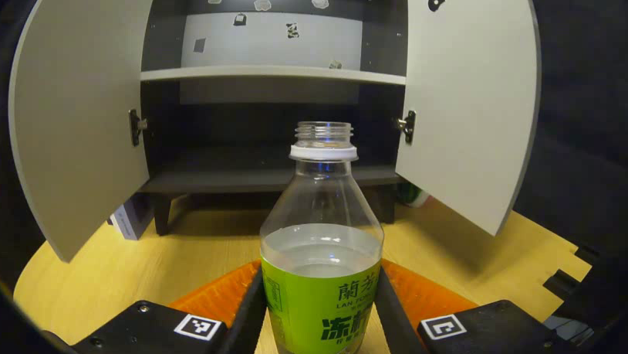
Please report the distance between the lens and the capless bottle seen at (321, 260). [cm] 10.1 cm
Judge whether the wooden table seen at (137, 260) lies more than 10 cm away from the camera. yes
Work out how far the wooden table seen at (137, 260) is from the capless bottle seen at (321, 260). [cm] 39.2 cm
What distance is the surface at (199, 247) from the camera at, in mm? 387 mm
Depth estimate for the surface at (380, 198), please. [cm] 48.1 cm
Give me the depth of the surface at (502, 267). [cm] 31.8 cm
